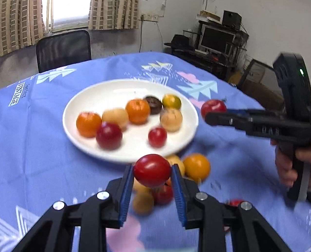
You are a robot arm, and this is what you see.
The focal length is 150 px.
<question>Which is closer: the small red tomato at pixel <152, 173>, pixel <75, 163>? Answer in a sentence.</question>
<answer>The small red tomato at pixel <152, 173> is in front.</answer>
<question>How far is pixel <160, 139> from me, looking through this camera? Tell me briefly.</question>
<answer>Depth: 22.6 cm.</answer>
<question>Between pixel <229, 107> and the small red tomato at pixel <152, 173>, how far is it? Tell me briefly.</question>
<answer>Looks like 36.2 cm.</answer>
<question>Find the depth of pixel <229, 107>. Answer in a sentence.</question>
<answer>I'd estimate 38.9 cm.</answer>
<question>In this image, which is closer: pixel <48, 145> or pixel <159, 212>? Answer in a sentence.</question>
<answer>The nearer one is pixel <159, 212>.</answer>
<question>Guess how far pixel <103, 29> is from the lens. Tell me briefly.</question>
<answer>Roughly 101.1 cm.</answer>
